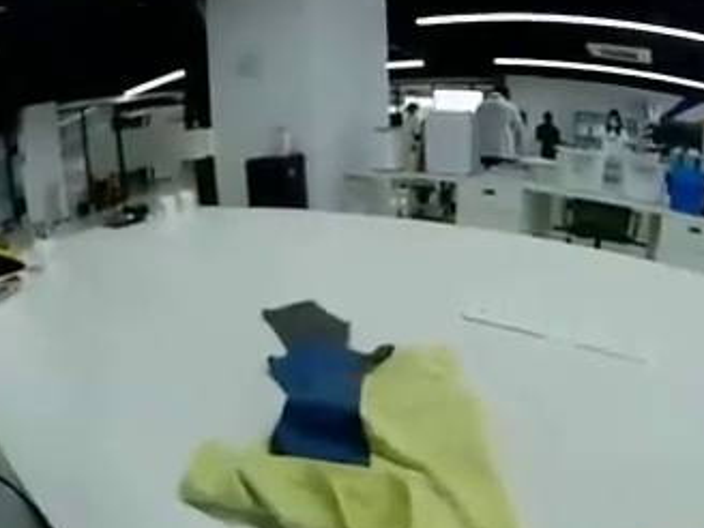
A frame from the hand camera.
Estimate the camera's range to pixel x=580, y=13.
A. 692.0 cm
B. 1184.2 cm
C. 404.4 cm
C.
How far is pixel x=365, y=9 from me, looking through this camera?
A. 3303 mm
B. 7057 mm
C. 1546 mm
A.
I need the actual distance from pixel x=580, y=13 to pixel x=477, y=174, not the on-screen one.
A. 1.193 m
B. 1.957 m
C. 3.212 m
C.
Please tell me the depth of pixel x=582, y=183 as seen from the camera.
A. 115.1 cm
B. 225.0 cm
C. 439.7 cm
B.
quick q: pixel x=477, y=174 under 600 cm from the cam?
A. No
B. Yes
B.
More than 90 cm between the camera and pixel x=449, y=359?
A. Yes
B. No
B.
